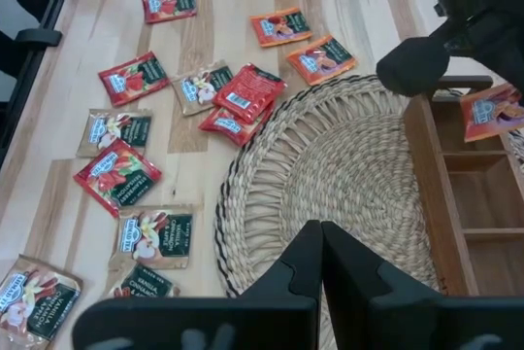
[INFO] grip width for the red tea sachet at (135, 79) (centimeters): 7.2
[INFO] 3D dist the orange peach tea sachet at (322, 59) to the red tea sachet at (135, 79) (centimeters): 24.6
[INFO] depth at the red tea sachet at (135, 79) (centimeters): 40.2
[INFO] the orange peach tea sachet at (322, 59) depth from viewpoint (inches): 16.7
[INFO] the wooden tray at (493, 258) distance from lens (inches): 11.8
